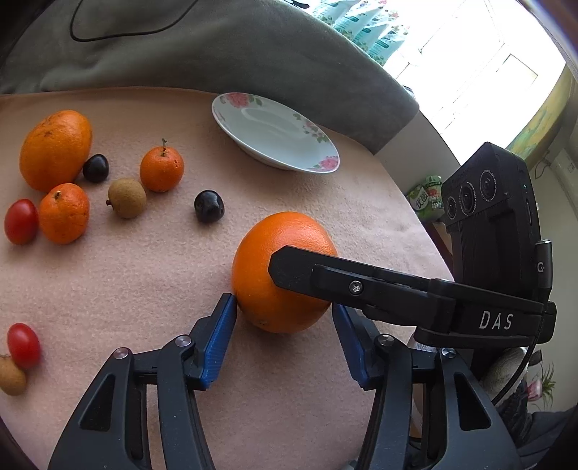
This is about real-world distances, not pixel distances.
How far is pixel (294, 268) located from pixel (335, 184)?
234 mm
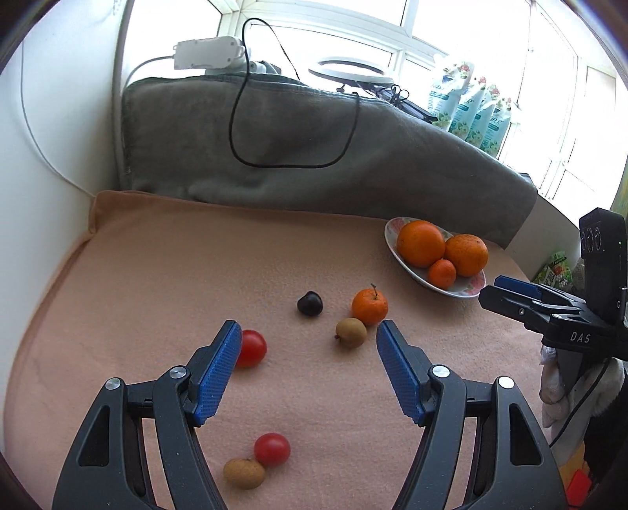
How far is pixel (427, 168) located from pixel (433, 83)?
339 mm
